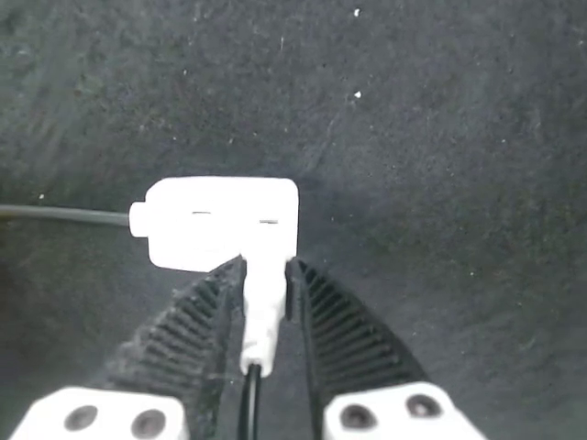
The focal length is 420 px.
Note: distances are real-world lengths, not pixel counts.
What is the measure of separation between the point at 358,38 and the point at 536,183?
7.1 centimetres

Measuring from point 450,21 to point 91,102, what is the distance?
0.102m

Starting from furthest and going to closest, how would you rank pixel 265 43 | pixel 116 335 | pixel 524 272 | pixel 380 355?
pixel 116 335
pixel 524 272
pixel 265 43
pixel 380 355

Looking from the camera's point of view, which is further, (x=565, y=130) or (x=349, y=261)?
(x=349, y=261)

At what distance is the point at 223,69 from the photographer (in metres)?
0.116

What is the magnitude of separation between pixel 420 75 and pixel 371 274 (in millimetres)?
68

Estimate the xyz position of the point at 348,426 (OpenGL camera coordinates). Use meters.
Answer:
(0.011, -0.038, -0.074)

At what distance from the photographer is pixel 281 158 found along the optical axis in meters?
0.128

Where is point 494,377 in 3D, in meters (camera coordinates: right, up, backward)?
(0.083, -0.066, -0.169)

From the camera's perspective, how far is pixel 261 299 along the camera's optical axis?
117 mm

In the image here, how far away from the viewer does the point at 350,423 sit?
2.95 inches

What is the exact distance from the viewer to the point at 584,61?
0.363ft

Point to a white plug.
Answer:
[263, 316]

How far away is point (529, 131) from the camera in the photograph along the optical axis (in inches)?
4.74

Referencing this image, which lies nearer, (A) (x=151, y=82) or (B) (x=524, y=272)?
(A) (x=151, y=82)

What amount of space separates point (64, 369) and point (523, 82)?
0.658 feet

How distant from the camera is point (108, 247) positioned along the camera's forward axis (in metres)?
0.147

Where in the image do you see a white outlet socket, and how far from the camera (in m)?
(221,225), 0.135 m

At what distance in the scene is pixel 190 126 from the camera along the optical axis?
12.4 centimetres
